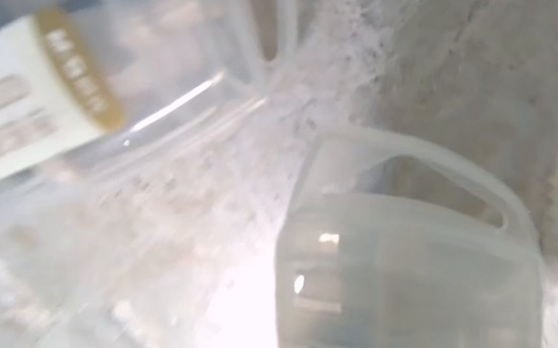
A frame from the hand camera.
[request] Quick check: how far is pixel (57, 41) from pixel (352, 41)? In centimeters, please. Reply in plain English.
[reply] The segment joining pixel (57, 41) and pixel (352, 41) has a length of 5.6 cm.
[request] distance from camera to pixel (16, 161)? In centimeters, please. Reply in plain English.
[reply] The camera depth at pixel (16, 161) is 11.2 cm.
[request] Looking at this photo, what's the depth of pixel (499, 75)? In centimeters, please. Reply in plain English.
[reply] The camera sees pixel (499, 75) at a depth of 8.4 cm.
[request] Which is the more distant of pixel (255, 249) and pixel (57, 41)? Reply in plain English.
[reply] Given pixel (255, 249) and pixel (57, 41), the farther one from the lens is pixel (255, 249).
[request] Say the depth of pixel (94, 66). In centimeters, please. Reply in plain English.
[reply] The picture puts pixel (94, 66) at a depth of 10.2 cm.
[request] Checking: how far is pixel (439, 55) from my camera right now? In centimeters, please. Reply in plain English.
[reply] In this image, the depth of pixel (439, 55) is roughly 8.7 cm.
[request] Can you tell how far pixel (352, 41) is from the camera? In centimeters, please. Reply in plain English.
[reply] The distance from the camera to pixel (352, 41) comes out to 9.2 cm.
